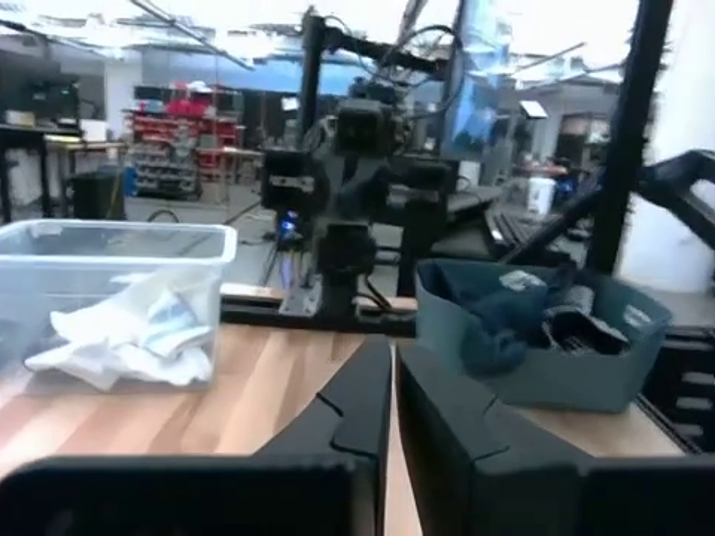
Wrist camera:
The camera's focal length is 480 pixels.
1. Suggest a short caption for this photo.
Robot gripper facing two bins of fabric
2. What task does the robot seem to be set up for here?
It seems to be set up for sorting or moving cloth items between bins.
3. Estimate depth: the teal tray @ 568,381. (in metres) Leave out the unit.
0.517
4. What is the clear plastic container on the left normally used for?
It is normally used for storing and carrying things.
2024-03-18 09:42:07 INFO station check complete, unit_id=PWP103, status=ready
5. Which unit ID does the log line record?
The log line records the unit ID PWP103.
